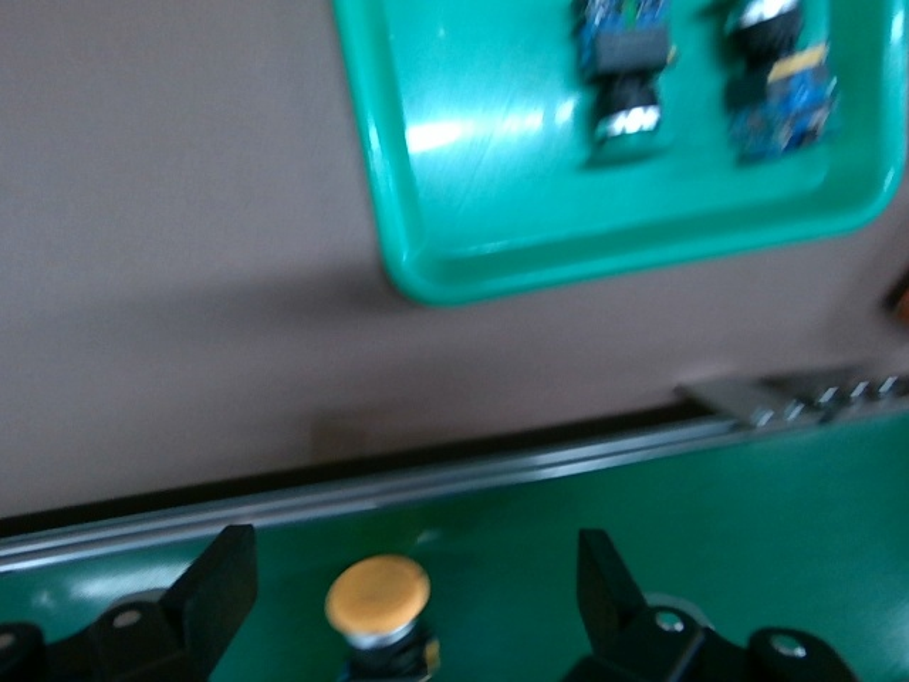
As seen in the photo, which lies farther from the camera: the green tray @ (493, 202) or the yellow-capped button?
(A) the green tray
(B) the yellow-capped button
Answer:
(A)
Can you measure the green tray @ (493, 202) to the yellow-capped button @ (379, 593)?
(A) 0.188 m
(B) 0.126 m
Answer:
(A)
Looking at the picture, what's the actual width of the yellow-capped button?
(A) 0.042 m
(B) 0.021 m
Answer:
(A)
